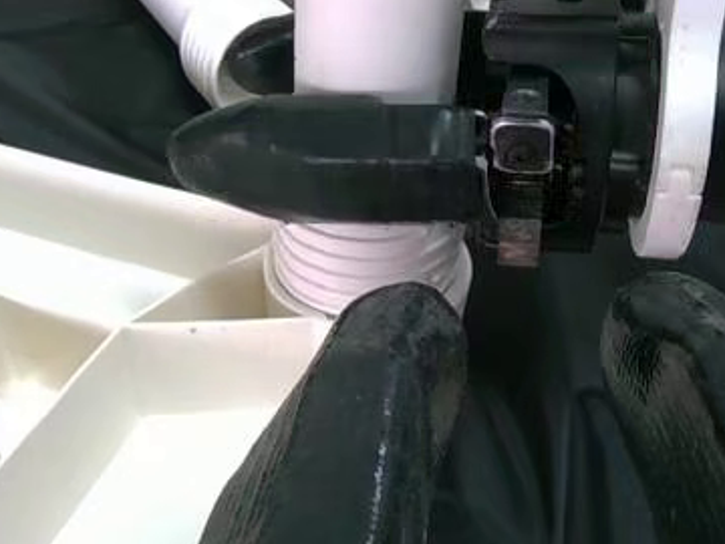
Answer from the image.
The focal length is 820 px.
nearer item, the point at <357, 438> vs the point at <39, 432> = point at <357, 438>
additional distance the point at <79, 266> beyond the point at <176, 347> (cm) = 4.7
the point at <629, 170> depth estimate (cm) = 14.7
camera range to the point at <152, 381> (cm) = 18.1
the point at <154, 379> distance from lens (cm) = 18.1
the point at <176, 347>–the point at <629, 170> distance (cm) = 9.9
